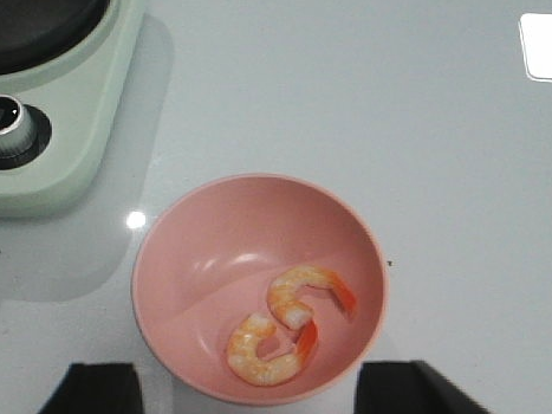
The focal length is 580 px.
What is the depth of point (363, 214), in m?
0.393
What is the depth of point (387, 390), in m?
0.102
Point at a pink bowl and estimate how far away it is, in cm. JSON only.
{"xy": [213, 251], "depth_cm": 35.3}
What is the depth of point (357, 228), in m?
0.324
